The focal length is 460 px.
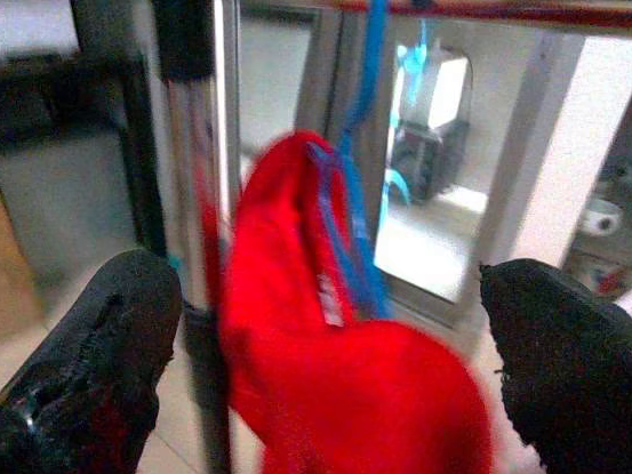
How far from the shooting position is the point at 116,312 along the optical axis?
7.1 centimetres

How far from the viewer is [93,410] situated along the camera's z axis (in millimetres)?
61

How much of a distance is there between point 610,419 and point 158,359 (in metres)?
0.072

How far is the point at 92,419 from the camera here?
6.1 centimetres

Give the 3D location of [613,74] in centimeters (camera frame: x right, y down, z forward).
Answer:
(34.3, -18.8, 54.2)

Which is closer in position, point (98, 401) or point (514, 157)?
point (98, 401)

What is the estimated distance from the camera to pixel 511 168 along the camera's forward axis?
3.387 ft

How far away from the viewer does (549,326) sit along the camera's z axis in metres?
0.082

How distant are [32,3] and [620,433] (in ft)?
3.906

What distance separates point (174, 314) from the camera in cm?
9.2

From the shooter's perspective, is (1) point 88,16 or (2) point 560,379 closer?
(2) point 560,379

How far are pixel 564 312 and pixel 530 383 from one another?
0.015 metres

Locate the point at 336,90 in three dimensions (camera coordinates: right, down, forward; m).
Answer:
(0.045, -0.322, 1.013)

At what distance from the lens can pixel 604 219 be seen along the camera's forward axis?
669mm

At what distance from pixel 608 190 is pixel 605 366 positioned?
0.751m

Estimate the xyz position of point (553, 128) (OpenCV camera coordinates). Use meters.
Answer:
(0.308, -0.141, 0.606)

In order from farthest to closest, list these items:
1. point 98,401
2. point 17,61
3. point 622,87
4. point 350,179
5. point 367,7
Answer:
point 17,61, point 622,87, point 350,179, point 367,7, point 98,401

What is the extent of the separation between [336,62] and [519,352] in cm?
98.6

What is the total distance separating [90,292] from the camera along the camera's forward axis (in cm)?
7.6

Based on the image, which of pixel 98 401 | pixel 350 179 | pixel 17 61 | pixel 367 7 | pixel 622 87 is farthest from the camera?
pixel 17 61

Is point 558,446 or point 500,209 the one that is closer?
point 558,446

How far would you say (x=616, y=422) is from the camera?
2.65 inches
